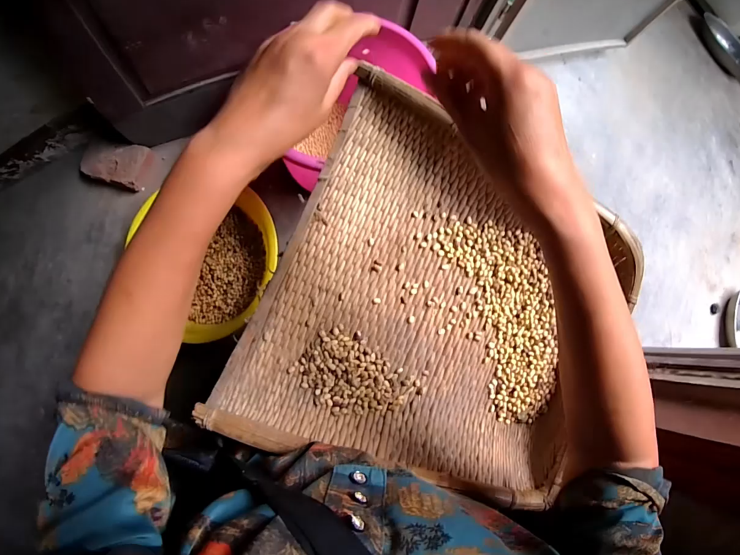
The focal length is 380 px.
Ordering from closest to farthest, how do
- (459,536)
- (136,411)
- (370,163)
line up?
(459,536), (136,411), (370,163)

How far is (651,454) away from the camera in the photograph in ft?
0.671

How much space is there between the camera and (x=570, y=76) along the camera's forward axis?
1.147 m

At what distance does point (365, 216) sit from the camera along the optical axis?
1.451 ft

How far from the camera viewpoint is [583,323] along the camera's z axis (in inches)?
8.27

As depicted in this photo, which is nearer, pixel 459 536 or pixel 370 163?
pixel 459 536

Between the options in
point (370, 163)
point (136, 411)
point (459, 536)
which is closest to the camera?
point (459, 536)

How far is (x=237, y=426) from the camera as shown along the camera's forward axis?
34.7 centimetres

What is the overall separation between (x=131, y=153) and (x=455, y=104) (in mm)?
937

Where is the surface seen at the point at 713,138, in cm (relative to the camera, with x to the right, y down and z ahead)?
(183.9, -77.9, 130.4)

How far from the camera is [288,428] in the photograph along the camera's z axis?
0.370 meters

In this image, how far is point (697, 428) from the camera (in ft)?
0.810

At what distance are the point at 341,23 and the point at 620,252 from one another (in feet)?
1.307

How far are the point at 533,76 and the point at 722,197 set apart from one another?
6.468 ft

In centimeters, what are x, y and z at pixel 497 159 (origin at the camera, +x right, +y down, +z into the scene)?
(7.3, -6.9, 20.2)

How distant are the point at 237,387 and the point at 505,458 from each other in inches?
12.82

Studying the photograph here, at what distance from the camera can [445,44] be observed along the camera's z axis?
0.688 feet

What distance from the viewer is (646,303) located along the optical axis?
1.079 m

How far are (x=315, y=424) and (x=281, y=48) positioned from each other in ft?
1.150

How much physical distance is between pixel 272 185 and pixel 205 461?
0.688 meters

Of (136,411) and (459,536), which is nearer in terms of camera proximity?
(459,536)

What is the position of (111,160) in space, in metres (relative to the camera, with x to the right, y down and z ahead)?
(-0.698, -0.312, 0.802)
